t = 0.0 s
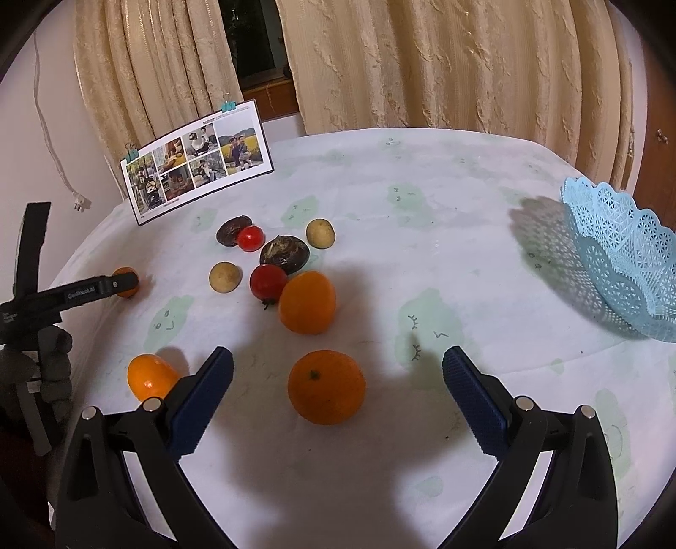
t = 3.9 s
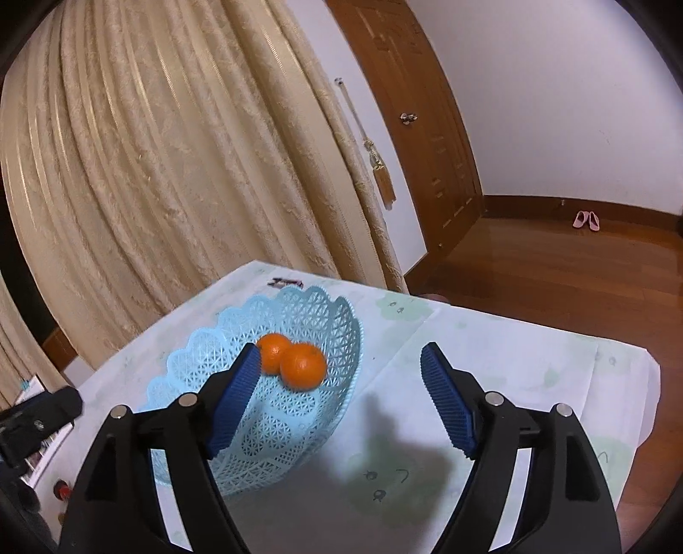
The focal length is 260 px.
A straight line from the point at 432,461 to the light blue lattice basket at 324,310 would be 0.151 m long.
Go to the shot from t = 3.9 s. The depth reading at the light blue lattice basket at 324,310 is 0.229 m.
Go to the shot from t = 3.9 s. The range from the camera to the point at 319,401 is 0.191 m.
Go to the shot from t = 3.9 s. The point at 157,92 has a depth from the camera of 0.522 m.
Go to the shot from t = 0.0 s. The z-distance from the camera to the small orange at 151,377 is 0.125 m.
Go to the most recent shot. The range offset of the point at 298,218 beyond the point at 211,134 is 0.215 m.
